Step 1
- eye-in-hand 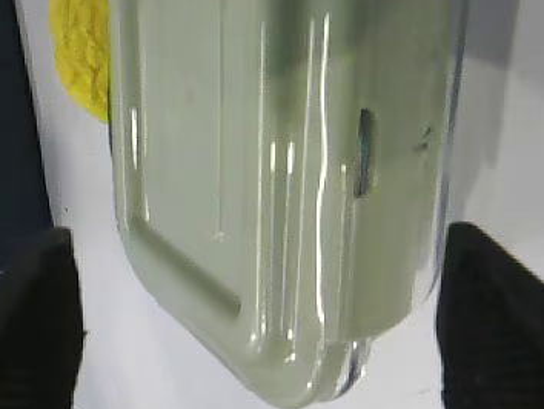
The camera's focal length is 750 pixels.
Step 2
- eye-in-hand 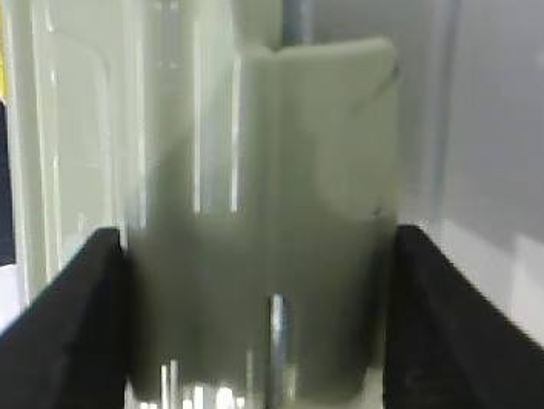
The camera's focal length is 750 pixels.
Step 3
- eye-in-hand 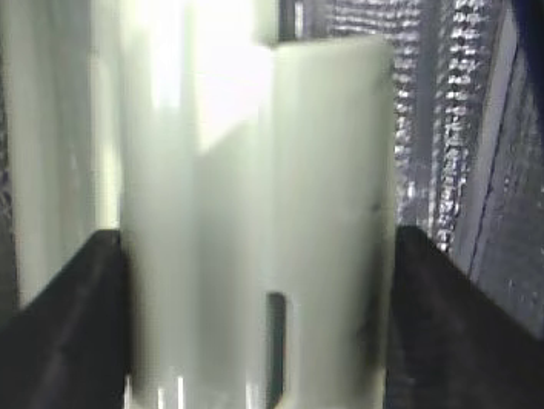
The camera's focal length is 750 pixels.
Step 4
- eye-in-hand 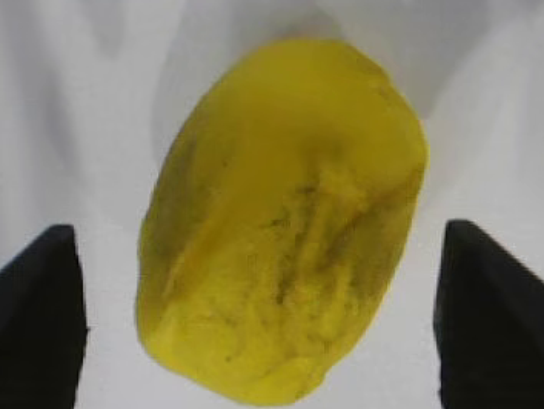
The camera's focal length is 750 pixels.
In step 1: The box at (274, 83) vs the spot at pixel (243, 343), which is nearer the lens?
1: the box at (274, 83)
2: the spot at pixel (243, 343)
1

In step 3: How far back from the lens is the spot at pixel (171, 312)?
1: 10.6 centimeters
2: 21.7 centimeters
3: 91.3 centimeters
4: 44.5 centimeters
1

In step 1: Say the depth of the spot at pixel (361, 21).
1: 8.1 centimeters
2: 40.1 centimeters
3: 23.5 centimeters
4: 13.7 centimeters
4

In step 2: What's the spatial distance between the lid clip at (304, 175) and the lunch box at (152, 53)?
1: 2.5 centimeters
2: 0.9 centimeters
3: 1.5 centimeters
1

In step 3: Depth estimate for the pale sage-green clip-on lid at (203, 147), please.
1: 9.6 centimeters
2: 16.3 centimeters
1

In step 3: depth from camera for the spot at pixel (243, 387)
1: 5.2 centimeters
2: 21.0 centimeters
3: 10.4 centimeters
3

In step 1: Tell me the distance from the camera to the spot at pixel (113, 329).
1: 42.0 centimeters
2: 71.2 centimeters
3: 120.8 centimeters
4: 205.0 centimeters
1

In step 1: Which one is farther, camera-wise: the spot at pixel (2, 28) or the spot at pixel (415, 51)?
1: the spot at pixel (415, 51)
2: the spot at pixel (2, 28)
2

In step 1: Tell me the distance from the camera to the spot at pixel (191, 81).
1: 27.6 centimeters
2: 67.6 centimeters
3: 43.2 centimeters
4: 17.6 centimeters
4

